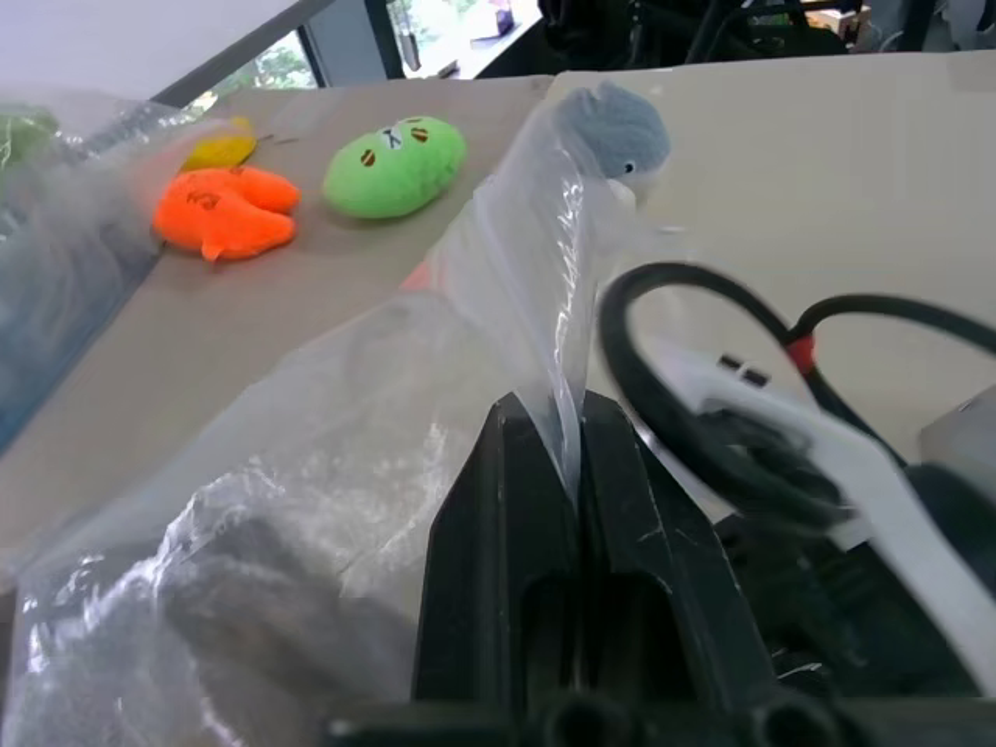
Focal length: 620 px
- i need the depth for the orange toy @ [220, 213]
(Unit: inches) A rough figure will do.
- It's 16 in away.
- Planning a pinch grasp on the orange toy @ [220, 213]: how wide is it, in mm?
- About 88 mm.
